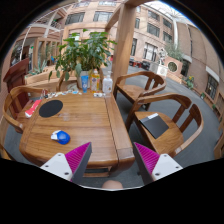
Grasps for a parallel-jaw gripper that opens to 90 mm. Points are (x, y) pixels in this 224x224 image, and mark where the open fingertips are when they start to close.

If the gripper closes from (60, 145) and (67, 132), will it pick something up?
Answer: Yes

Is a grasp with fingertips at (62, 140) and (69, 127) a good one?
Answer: No

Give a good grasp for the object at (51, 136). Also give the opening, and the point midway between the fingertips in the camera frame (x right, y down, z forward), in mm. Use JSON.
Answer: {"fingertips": [[56, 144], [65, 131]], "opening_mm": 89, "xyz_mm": [-253, 128, 366]}

